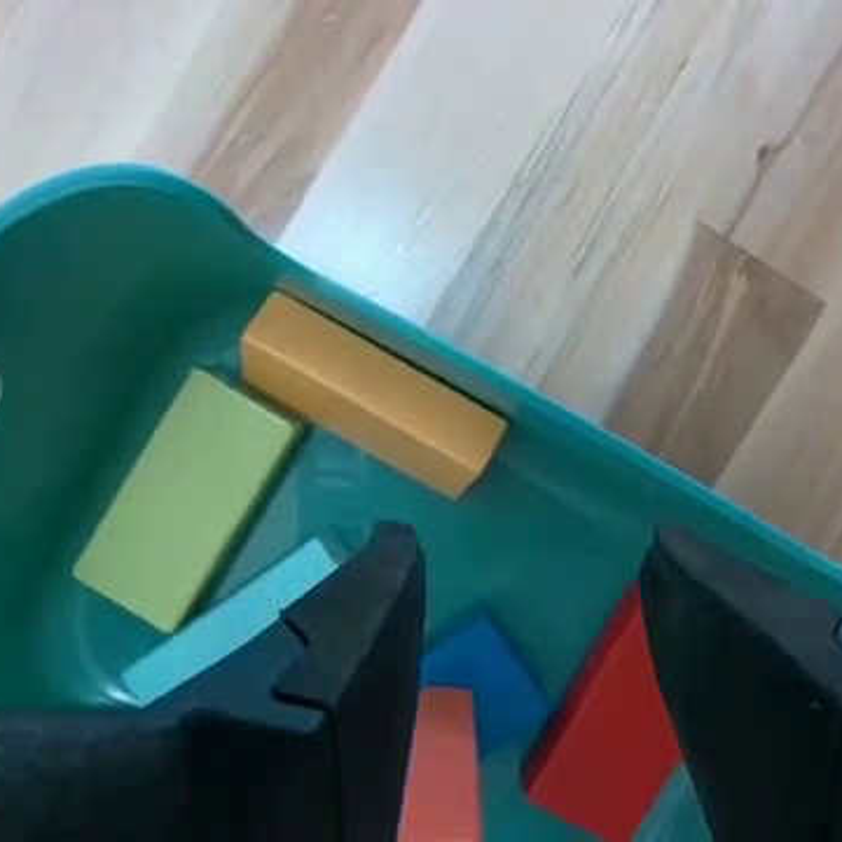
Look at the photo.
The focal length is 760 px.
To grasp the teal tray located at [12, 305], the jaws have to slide left.
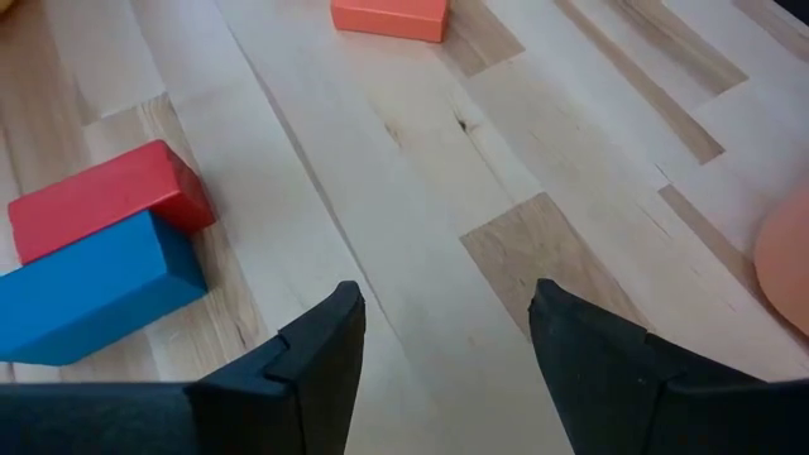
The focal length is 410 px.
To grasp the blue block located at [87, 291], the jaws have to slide left.
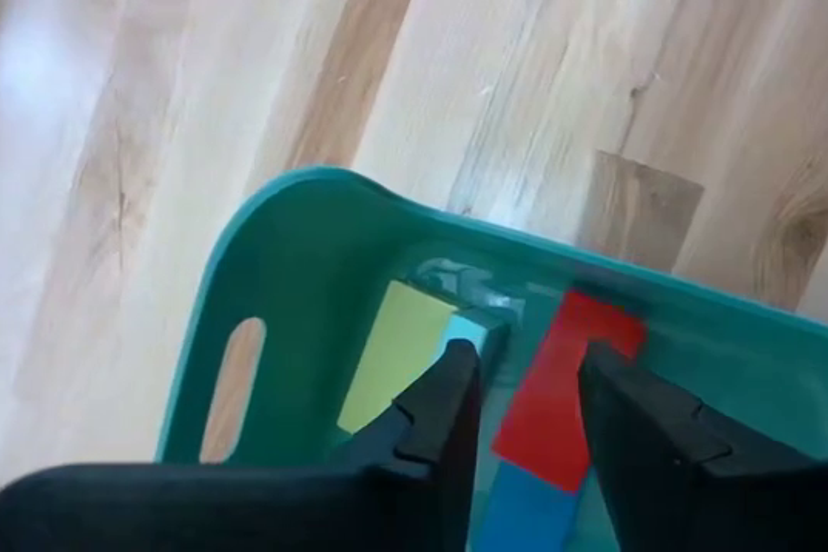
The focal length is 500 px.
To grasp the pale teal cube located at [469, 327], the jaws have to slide left.
